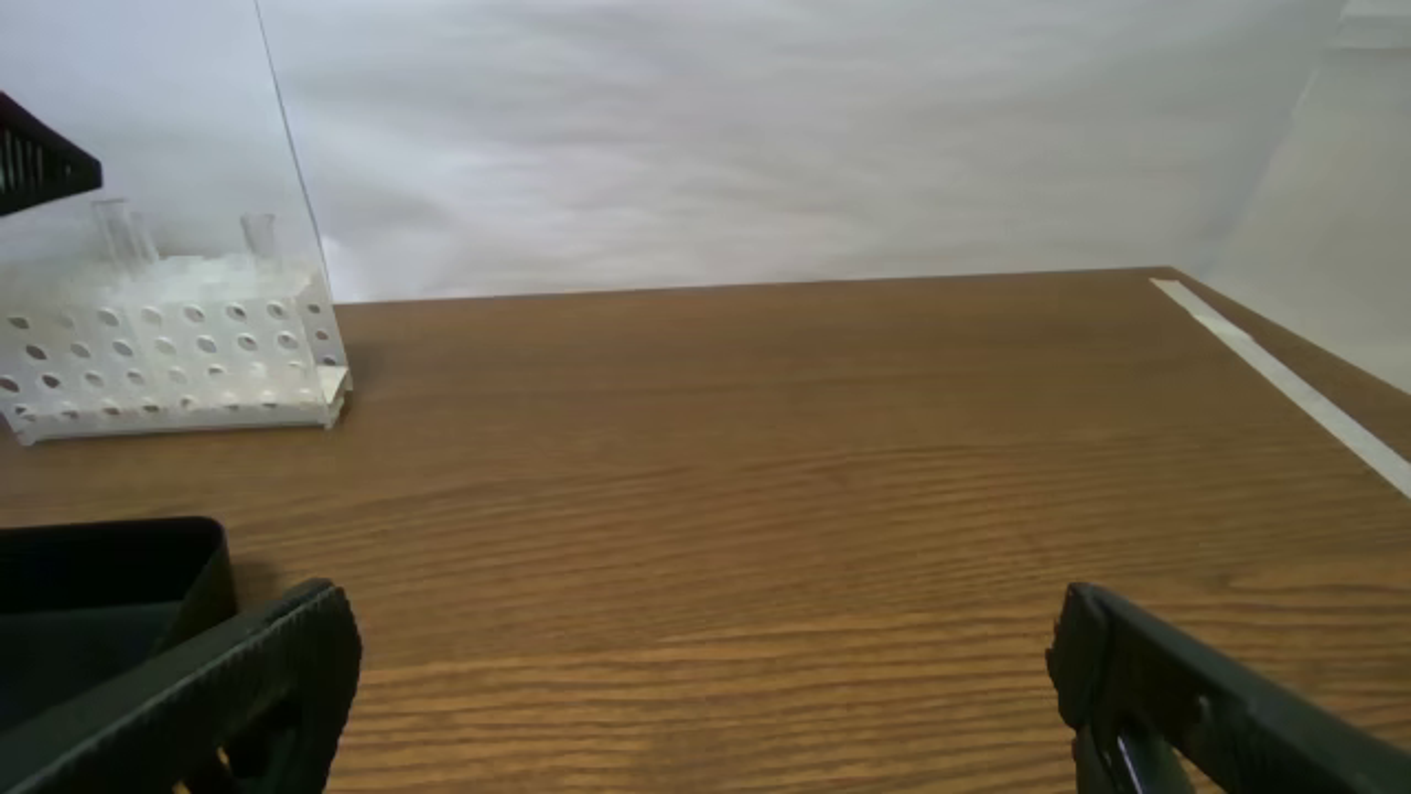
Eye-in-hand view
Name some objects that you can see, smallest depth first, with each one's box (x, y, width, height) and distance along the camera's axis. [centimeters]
- black plastic bin: [0, 518, 236, 216], 31.9 cm
- white perforated rack: [0, 201, 351, 245], 39.9 cm

